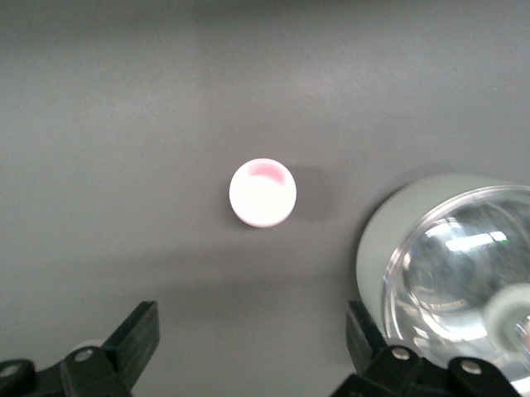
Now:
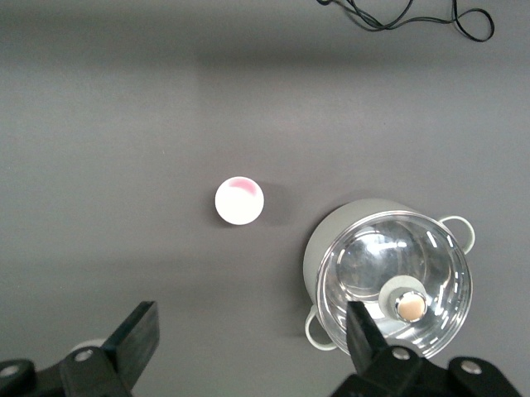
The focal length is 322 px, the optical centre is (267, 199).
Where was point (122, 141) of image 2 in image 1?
[111, 131]
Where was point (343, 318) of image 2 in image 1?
[421, 343]
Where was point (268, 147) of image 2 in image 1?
[296, 119]
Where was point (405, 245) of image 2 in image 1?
[502, 235]
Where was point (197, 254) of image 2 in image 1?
[217, 265]
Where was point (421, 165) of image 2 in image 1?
[513, 120]
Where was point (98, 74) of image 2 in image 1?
[73, 50]
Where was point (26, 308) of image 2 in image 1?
[24, 343]
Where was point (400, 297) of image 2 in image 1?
[523, 320]
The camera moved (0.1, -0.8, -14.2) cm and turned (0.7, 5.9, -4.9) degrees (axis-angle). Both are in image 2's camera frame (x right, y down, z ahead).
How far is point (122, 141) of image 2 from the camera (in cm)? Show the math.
In image 1: (111, 131)
Lens distortion: small
With the camera's turn undone = (111, 131) rotated by (-0.7, -5.9, 4.9) degrees = (75, 116)
Disparity in x = 75 - 122 = -47 px
Pixels from centre = 75 - 267 = -192 px
Depth = (focal length * move right - pixels from centre * move ahead) / disparity = (322 * 0.1 - (-192) * (-14.2)) / (-47) = (32.2 - 2726.4) / (-47) = -2694.2 / (-47) = 57.3 cm
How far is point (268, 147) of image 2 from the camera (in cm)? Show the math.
In image 1: (296, 119)
Lens distortion: small
With the camera's turn undone = (296, 119) rotated by (-0.7, -5.9, 4.9) degrees = (269, 125)
Disparity in y = 125 - 147 = -22 px
Pixels from centre = 125 - 199 = -74 px
Depth = (focal length * move down - pixels from centre * move ahead) / disparity = (322 * (-0.8) - (-74) * (-14.2)) / (-22) = (-257.6 - 1050.8) / (-22) = -1308.4 / (-22) = 59.5 cm
